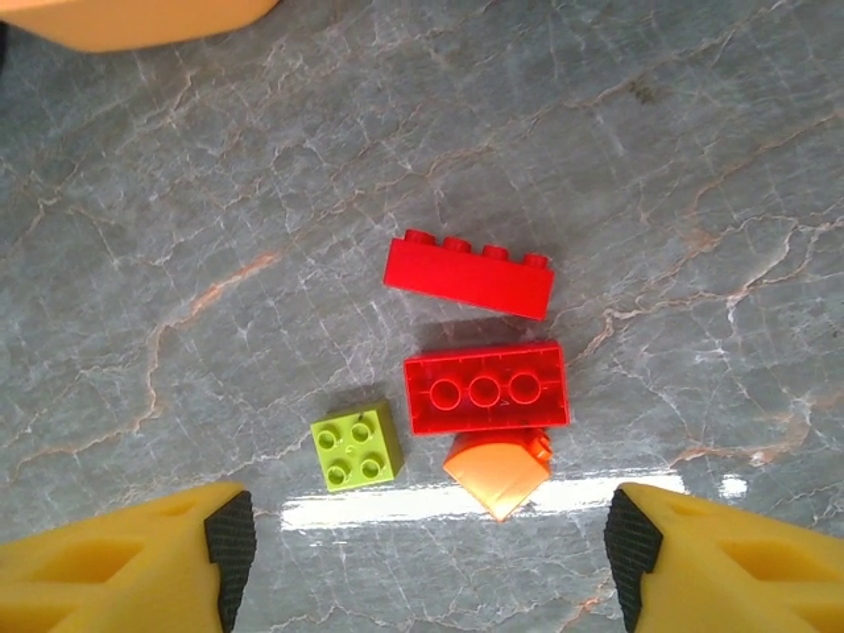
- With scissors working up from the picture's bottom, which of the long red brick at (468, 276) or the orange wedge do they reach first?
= the orange wedge
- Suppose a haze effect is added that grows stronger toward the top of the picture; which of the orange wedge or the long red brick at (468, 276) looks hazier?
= the long red brick
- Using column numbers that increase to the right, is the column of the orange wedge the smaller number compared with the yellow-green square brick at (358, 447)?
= no
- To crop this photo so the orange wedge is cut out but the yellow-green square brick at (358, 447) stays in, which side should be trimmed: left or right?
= right
